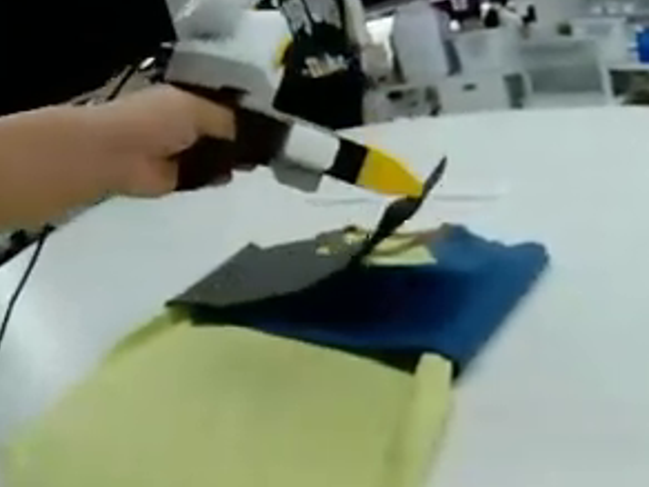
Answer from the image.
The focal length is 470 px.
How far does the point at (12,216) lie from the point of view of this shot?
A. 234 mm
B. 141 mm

A.

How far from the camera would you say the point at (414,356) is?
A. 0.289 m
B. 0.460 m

A.

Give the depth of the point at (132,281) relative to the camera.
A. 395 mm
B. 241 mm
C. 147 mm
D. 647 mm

D.

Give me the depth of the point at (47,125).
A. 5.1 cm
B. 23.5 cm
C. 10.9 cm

B.

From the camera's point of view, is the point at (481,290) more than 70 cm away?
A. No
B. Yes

A.

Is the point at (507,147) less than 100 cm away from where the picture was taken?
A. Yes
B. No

A.

